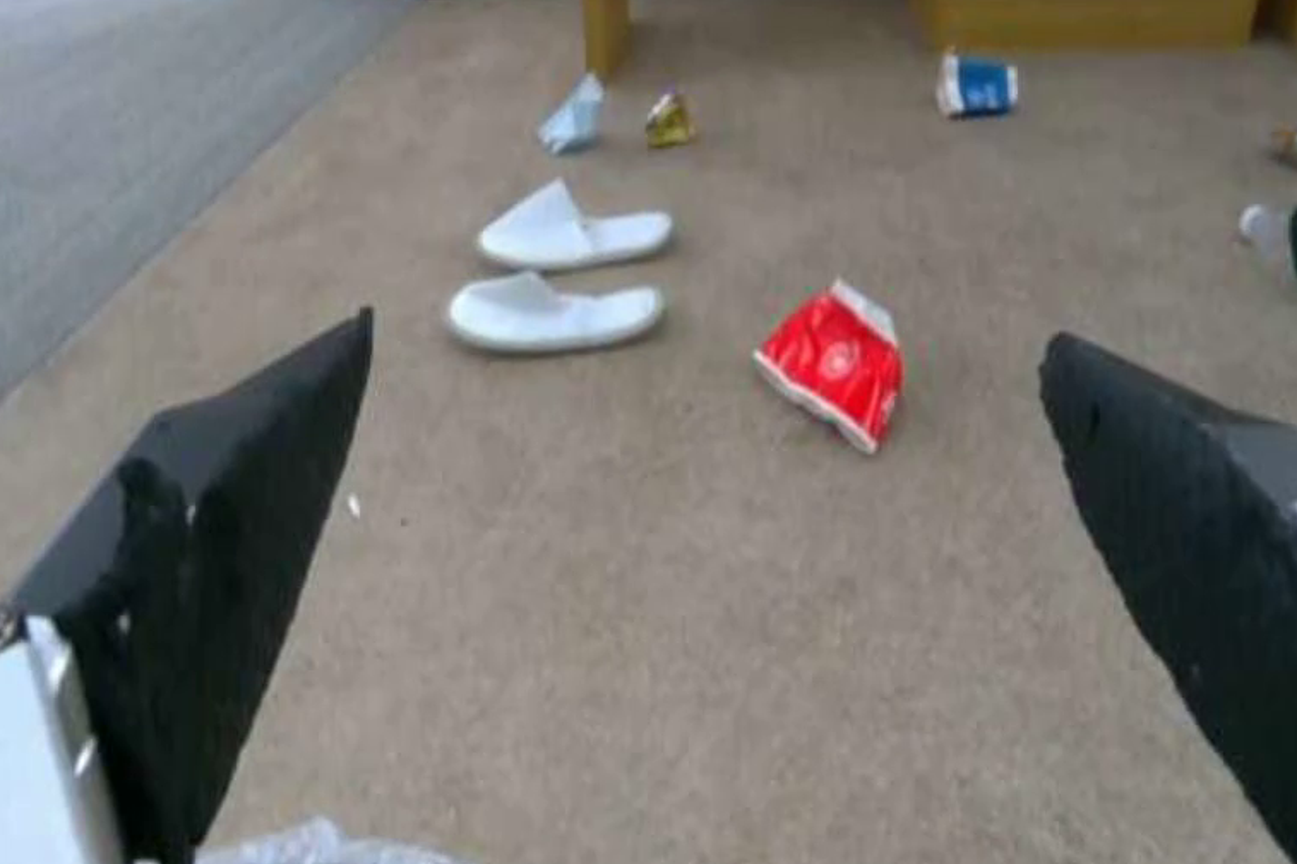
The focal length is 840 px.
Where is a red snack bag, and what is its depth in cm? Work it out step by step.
Position in the image: (833, 360)
Endpoints: (787, 318), (897, 398)
Apparent size = sqrt((897 - 787)^2 + (398 - 318)^2) = 136 px
Actual size: about 13.0 cm
Depth = focal length * actual size / apparent size = 840 * 13.0 / 136 = 80.3 cm
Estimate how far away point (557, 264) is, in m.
1.061
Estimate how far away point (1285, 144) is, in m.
1.183
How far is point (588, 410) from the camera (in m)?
0.866
